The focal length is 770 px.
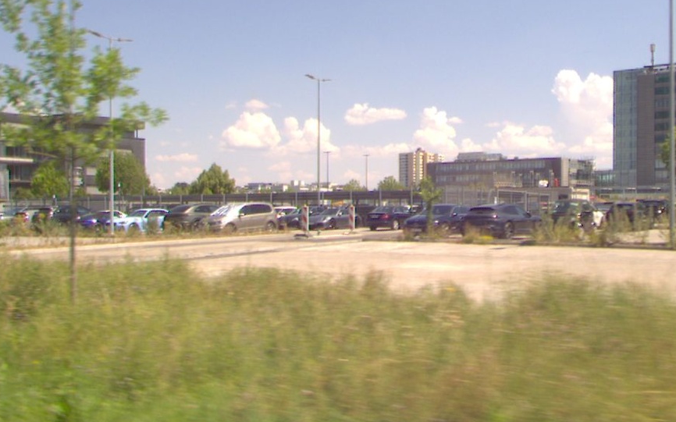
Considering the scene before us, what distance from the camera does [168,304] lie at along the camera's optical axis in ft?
32.9

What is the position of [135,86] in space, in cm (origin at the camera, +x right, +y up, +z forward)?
(-260, 155, 1035)

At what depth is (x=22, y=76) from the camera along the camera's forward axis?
391 inches

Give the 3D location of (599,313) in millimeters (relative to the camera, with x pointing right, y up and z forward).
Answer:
(2635, -1002, 7466)

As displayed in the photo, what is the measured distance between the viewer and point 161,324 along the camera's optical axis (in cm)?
824

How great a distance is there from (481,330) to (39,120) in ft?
19.8

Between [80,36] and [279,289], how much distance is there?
12.4 ft

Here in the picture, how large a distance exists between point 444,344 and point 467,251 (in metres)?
16.6

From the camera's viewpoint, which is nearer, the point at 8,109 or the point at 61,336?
the point at 61,336

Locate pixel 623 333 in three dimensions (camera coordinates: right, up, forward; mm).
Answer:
(2578, -1061, 6663)

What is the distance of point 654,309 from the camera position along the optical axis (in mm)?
6917

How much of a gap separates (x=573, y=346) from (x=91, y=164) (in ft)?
21.3

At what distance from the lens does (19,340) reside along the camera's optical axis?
8008 mm

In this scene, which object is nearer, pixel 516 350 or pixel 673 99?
pixel 516 350

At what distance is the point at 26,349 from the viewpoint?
767cm

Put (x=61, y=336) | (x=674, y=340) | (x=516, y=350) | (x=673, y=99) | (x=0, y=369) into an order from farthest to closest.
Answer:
(x=673, y=99)
(x=61, y=336)
(x=0, y=369)
(x=516, y=350)
(x=674, y=340)

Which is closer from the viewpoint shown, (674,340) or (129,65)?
(674,340)

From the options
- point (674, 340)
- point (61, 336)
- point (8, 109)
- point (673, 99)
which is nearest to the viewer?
point (674, 340)

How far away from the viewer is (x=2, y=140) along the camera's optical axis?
363 inches

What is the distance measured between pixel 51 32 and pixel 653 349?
289 inches

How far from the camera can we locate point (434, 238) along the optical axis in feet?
93.5

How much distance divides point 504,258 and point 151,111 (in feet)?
47.1

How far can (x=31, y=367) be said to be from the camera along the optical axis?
7.32 meters
